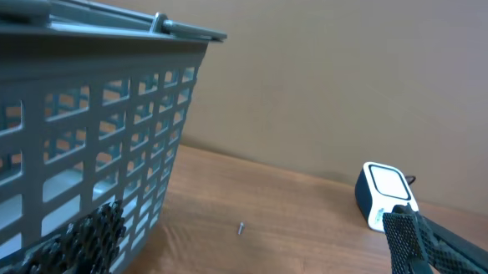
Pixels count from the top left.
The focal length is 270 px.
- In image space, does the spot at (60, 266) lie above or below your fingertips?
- Below
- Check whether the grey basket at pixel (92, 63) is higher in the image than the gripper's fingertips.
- Yes
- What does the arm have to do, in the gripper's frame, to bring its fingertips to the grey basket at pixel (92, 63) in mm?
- Left 70 millimeters, up 44 millimeters, forward 47 millimeters
